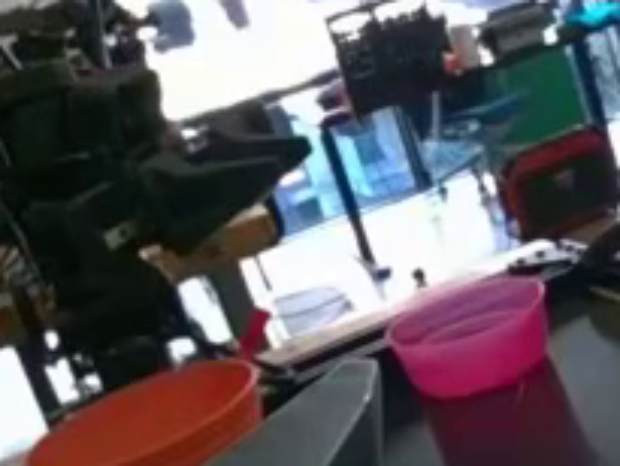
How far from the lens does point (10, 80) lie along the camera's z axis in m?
0.62

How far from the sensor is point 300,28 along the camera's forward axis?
4203 millimetres

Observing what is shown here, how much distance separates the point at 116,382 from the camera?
0.71 meters

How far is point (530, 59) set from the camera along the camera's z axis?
3.74 metres

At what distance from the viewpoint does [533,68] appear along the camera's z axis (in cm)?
374.8

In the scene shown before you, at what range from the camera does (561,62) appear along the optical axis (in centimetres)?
375.5
